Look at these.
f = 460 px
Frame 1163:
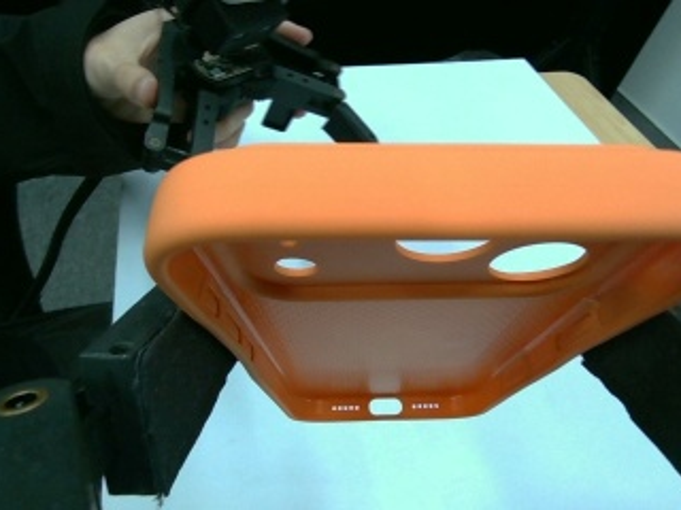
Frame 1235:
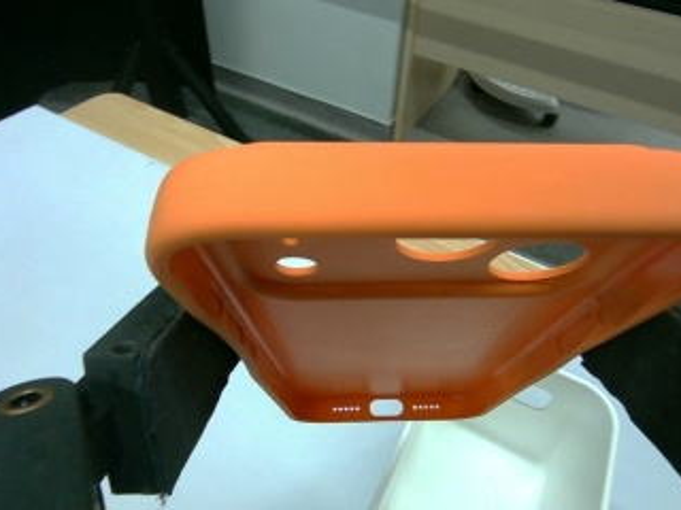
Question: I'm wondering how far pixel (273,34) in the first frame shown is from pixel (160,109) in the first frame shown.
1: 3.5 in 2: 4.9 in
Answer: 1

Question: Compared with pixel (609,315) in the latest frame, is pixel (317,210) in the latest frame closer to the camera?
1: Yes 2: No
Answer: 1

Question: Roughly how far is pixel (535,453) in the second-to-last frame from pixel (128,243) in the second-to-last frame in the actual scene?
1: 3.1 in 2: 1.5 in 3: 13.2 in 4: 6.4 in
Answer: 3

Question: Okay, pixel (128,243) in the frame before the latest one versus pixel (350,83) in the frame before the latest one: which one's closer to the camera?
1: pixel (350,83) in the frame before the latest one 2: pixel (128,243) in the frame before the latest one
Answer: 2

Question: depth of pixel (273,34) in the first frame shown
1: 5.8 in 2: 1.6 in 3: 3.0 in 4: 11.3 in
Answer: 4

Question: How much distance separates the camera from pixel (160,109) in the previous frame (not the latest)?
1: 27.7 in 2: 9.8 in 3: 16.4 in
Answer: 2

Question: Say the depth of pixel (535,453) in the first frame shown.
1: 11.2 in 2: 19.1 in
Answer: 1

